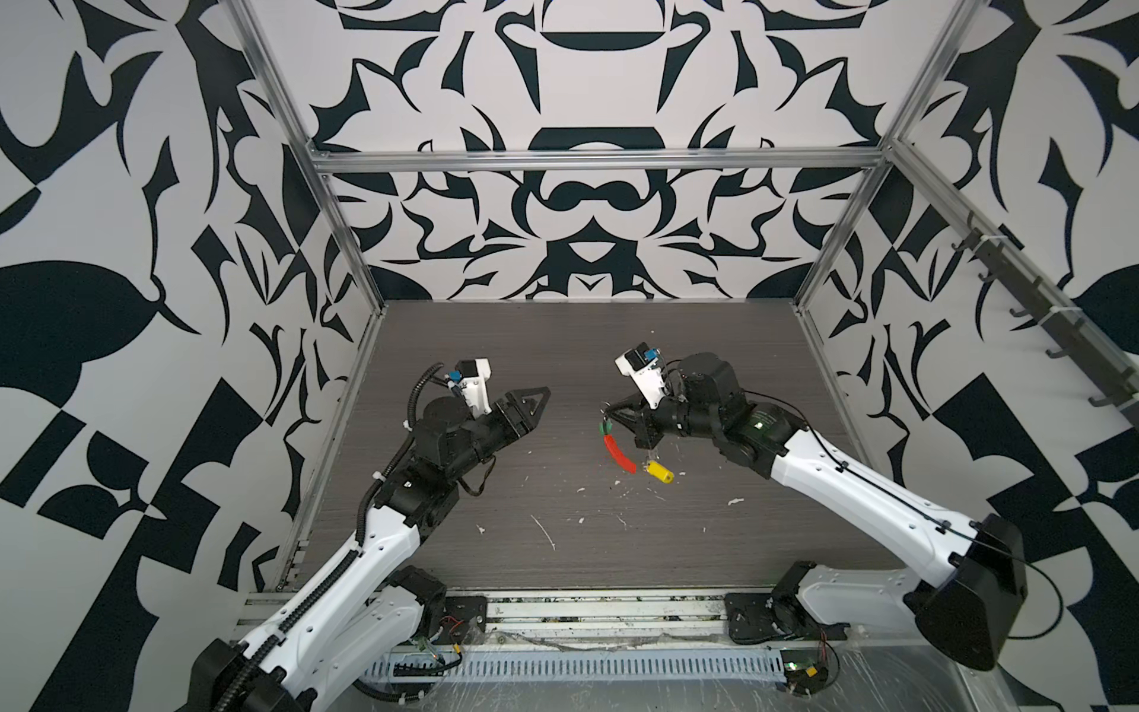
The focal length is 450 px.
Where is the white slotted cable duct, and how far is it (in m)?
(569, 663), 0.714 m
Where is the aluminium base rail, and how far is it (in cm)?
(521, 621), 76.2 cm
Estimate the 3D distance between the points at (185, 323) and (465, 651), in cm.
65.6
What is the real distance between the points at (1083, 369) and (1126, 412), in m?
0.064
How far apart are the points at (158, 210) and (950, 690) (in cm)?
136.4
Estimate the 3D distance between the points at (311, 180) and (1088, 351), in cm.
132.3
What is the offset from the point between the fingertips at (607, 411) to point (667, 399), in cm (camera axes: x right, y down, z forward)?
8.2, -3.0, -8.0
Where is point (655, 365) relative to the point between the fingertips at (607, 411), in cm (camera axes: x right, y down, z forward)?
6.5, -7.8, -8.0
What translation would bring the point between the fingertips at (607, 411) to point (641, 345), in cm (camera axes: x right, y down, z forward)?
4.3, -10.8, -8.7
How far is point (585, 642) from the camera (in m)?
0.739
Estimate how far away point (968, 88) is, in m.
0.766
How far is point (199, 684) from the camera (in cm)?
39.5
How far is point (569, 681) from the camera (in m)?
0.701
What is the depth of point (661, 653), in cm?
72.4
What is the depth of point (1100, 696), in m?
0.571
